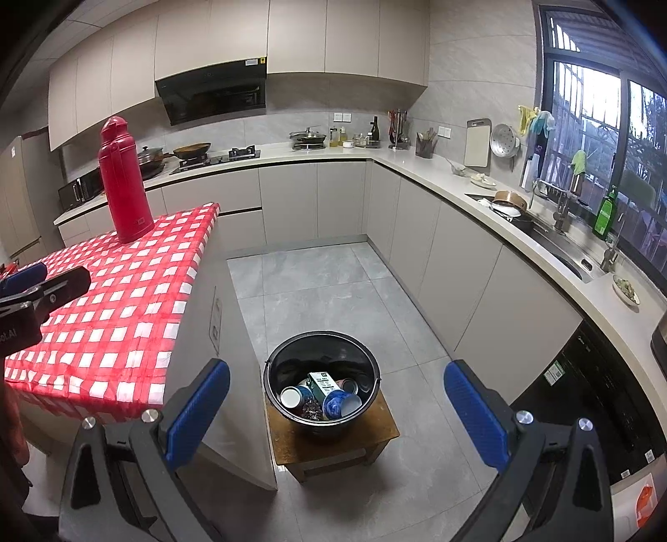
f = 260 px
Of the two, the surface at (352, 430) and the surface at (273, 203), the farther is the surface at (273, 203).
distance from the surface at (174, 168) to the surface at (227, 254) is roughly 93 centimetres
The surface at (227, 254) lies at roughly 202 centimetres from the camera.
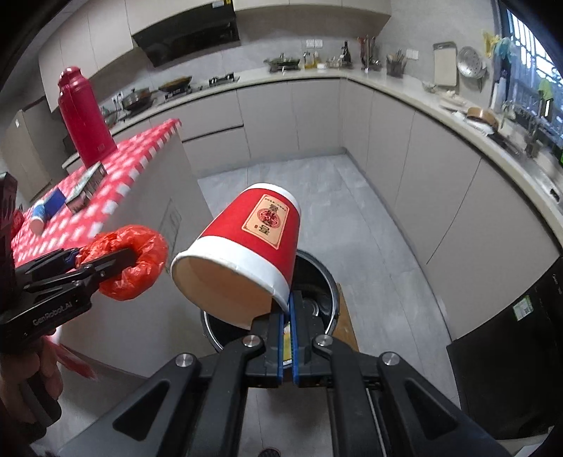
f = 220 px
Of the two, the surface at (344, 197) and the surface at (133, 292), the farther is the surface at (344, 197).
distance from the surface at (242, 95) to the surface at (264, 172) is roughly 71 centimetres
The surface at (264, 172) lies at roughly 183 centimetres from the camera.
